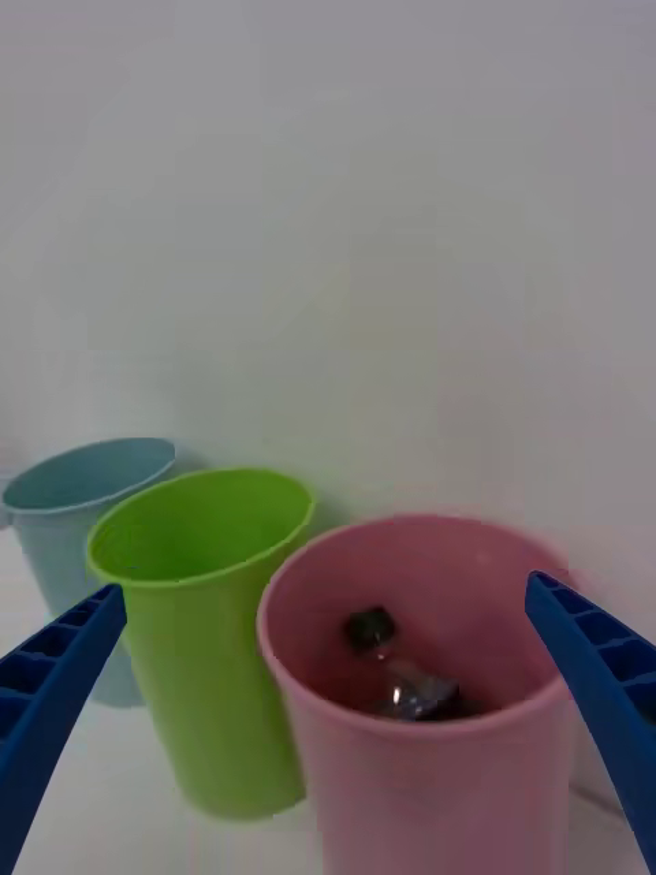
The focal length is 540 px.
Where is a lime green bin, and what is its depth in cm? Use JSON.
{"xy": [239, 743], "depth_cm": 37.3}
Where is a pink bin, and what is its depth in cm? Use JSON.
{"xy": [502, 790], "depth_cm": 22.2}
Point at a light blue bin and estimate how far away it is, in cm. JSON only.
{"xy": [53, 512], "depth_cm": 43.3}
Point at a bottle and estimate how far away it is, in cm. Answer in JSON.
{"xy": [397, 685], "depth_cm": 36.8}
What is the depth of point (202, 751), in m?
0.379
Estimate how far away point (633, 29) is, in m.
0.224
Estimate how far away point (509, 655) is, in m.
0.329
